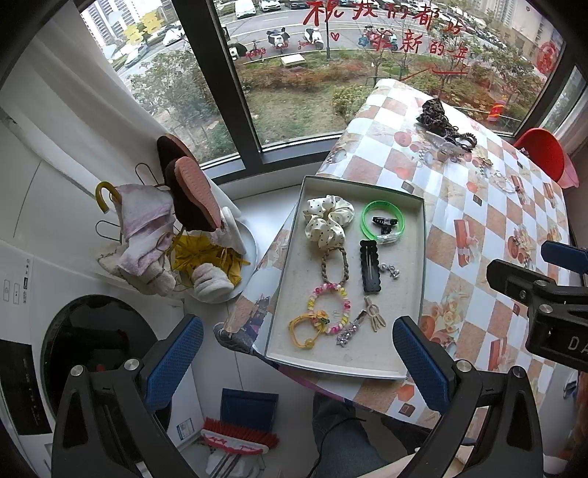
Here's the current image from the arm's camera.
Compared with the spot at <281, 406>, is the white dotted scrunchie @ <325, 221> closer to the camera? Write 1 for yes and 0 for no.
1

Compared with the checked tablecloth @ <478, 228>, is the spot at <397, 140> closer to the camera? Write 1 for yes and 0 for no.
0

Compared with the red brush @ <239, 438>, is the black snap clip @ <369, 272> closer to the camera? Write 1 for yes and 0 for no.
1

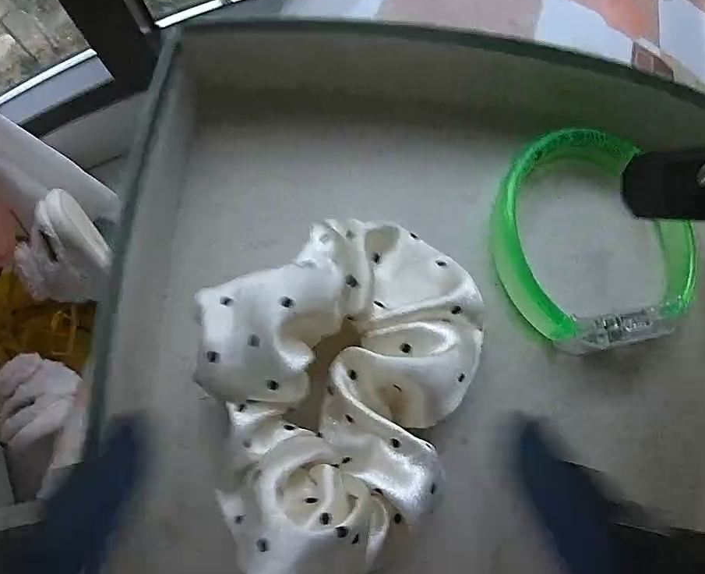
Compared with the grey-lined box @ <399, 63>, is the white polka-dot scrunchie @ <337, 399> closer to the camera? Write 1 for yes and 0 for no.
1

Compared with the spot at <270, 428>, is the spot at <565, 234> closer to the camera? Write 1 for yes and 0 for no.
0

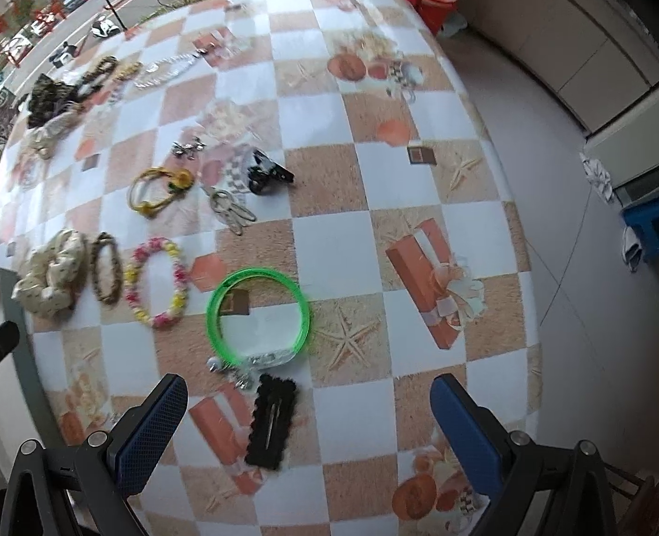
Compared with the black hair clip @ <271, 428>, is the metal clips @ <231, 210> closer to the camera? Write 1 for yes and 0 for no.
0

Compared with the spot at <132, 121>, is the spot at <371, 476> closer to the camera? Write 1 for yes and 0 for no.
1

